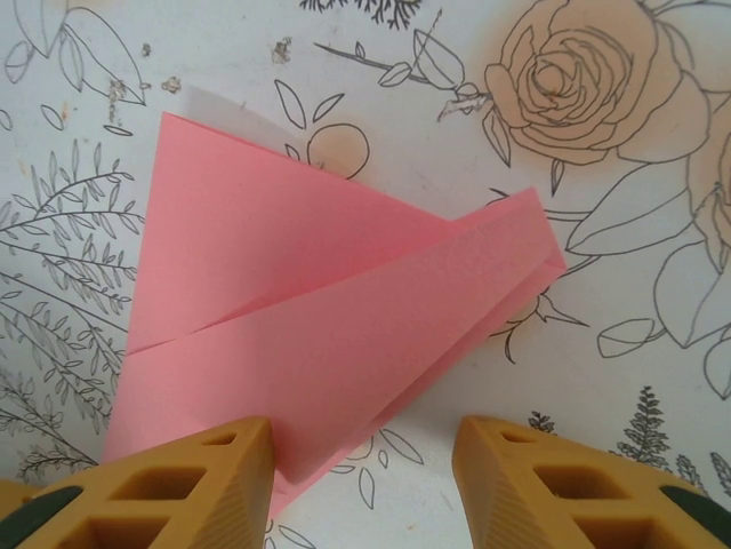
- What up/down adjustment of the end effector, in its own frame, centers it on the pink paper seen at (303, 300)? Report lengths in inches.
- Up 1.0 in
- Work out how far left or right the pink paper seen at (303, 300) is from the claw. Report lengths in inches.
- Left 0.5 in
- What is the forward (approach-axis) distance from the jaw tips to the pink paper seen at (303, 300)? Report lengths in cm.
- 1.1 cm
